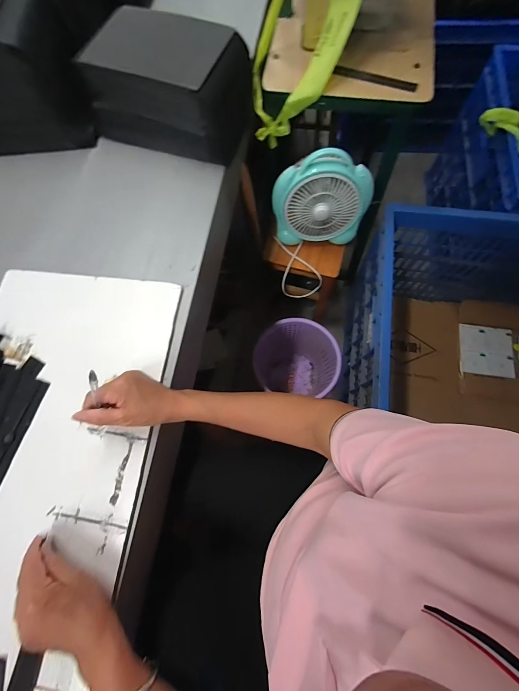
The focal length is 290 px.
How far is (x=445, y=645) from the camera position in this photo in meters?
0.147

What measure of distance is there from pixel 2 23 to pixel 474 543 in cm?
82.9

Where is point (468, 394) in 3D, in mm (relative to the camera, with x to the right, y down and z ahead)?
(779, 181, 1095)

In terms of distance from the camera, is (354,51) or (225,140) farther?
(354,51)

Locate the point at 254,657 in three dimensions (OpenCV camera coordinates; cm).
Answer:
(-0.7, 44.3, 41.6)

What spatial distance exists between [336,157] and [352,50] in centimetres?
21.5

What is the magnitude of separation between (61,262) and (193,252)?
0.237 meters

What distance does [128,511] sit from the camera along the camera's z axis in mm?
399

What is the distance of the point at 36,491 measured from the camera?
0.409 metres

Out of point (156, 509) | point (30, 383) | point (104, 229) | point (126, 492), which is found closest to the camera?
point (126, 492)

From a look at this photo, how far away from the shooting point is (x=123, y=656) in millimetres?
314

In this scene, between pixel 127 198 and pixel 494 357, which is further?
pixel 494 357

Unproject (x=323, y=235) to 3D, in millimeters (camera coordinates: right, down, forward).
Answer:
(178, -304, 814)

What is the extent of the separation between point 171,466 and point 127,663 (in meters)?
0.248

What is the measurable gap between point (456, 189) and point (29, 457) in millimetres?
1479

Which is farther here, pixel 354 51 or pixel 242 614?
pixel 354 51

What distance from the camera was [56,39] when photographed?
52.6 cm

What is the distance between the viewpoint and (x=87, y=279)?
0.493 m

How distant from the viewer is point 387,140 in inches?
28.13

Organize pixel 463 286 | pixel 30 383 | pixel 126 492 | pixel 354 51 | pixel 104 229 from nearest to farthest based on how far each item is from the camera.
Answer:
pixel 126 492 → pixel 30 383 → pixel 104 229 → pixel 354 51 → pixel 463 286

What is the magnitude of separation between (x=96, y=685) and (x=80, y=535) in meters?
0.150

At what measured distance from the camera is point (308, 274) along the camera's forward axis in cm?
84.7

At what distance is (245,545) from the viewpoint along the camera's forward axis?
49.2cm
